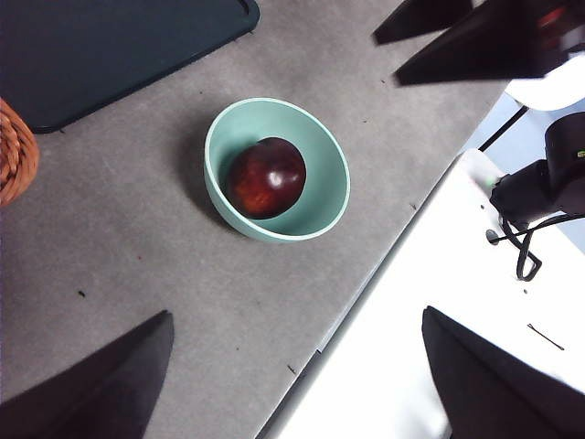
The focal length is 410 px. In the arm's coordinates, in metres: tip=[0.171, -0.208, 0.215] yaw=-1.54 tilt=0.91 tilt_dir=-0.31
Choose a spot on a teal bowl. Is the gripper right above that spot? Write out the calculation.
Teal bowl: pixel (250, 121)
Spot straight below the gripper: (189, 387)
Offset right in the image ≈ 0.020 m
Offset up in the image ≈ 0.204 m
Image right, in the arm's axes = (cos(yaw), sin(yaw)) = (cos(-1.54), sin(-1.54)) = (0.031, -1.000)
Image up, in the arm's axes = (-sin(yaw), cos(yaw)) = (1.000, 0.031)
Move = offset right × image right + offset up × image up = 0.020 × (0.031, -1.000) + 0.204 × (1.000, 0.031) = (0.205, -0.014) m
Target = tip + move = (0.171, -0.208) + (0.205, -0.014) = (0.376, -0.222) m
Length of the move = √(0.205² + (-0.014)²) = 0.205 m
Lined up (within 0.02 m)? 0.205 ≥ 0.02, so no
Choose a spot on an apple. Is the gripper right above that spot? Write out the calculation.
Apple: pixel (267, 176)
Spot straight below the gripper: (189, 387)
Offset right in the image ≈ 0.030 m
Offset up in the image ≈ 0.141 m
Image right, in the arm's axes = (cos(yaw), sin(yaw)) = (cos(-1.54), sin(-1.54)) = (0.031, -1.000)
Image up, in the arm's axes = (-sin(yaw), cos(yaw)) = (1.000, 0.031)
Move = offset right × image right + offset up × image up = 0.030 × (0.031, -1.000) + 0.141 × (1.000, 0.031) = (0.142, -0.026) m
Target = tip + move = (0.171, -0.208) + (0.142, -0.026) = (0.313, -0.234) m
Length of the move = √(0.142² + (-0.026)²) = 0.144 m
Lined up (within 0.02 m)? 0.144 ≥ 0.02, so no
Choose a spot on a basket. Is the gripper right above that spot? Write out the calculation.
Basket: pixel (19, 150)
Spot straight below the gripper: (189, 387)
Offset right in the image ≈ -0.119 m
Offset up in the image ≈ 0.111 m
Image right, in the arm's axes = (cos(yaw), sin(yaw)) = (cos(-1.54), sin(-1.54)) = (0.031, -1.000)
Image up, in the arm's axes = (-sin(yaw), cos(yaw)) = (1.000, 0.031)
Move = offset right × image right + offset up × image up = -0.119 × (0.031, -1.000) + 0.111 × (1.000, 0.031) = (0.107, 0.122) m
Target = tip + move = (0.171, -0.208) + (0.107, 0.122) = (0.278, -0.086) m
Length of the move = √(0.107² + 0.122²) = 0.162 m
Lined up (within 0.02 m)? 0.162 ≥ 0.02, so no
